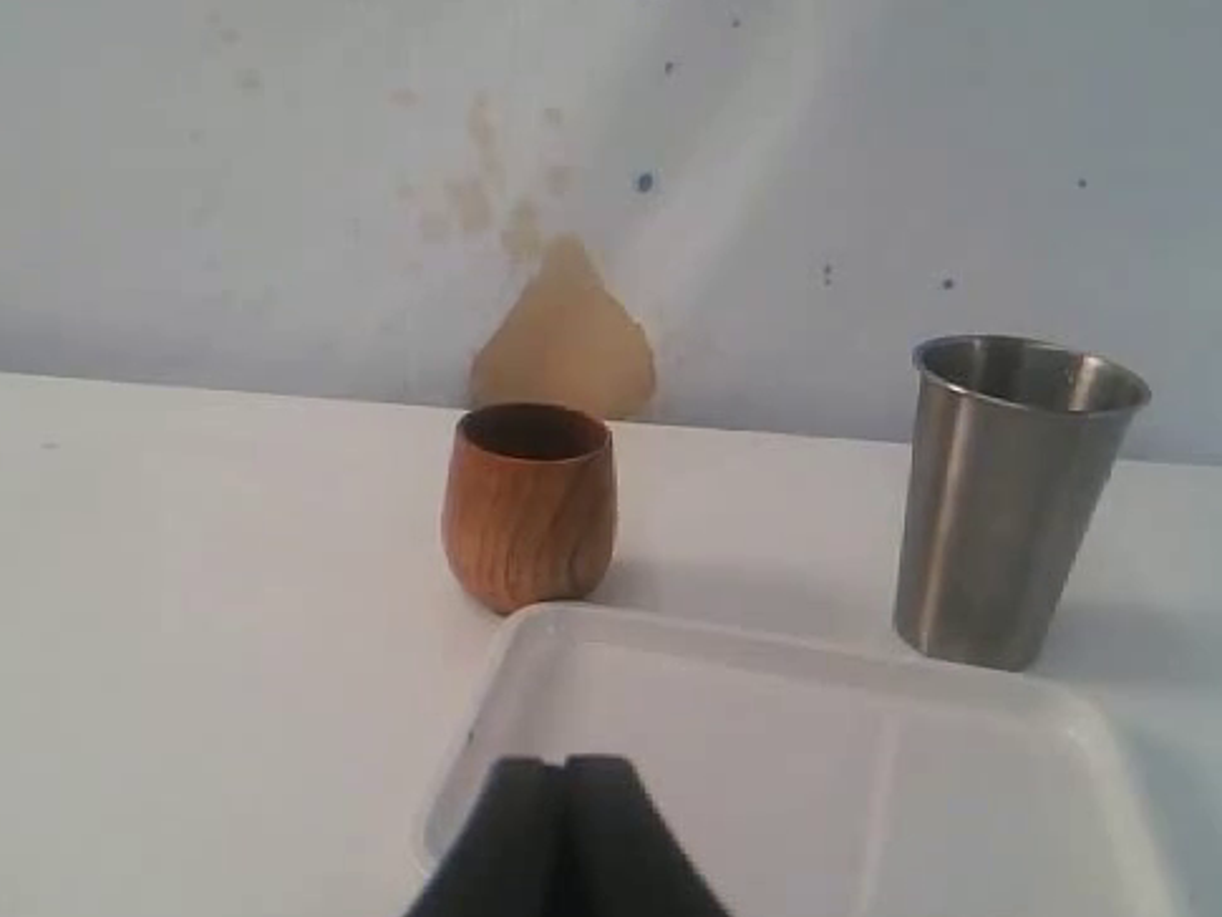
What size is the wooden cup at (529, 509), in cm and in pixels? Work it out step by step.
Real size ≈ 9.1 cm
Opposite edges: (529, 404), (529, 603)
Size in the image = 603 − 404 = 199 px
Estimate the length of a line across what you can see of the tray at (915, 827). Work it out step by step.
Real size ≈ 23.5 cm
Opposite edges: (463, 728), (1172, 880)
Size in the image = √((1172 − 463)² + (880 − 728)²) = 725 px
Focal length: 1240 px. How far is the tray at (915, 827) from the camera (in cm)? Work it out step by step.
Distance from the camera = focal length × real size / size in the image = 1240 × 23.5 / 725 = 40.2 cm
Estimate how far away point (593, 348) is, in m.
0.781
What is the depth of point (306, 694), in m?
0.477
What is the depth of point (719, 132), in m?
0.716
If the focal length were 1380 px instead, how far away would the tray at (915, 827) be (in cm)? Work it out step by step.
Distance from the camera = focal length × real size / size in the image = 1380 × 23.5 / 725 = 44.7 cm
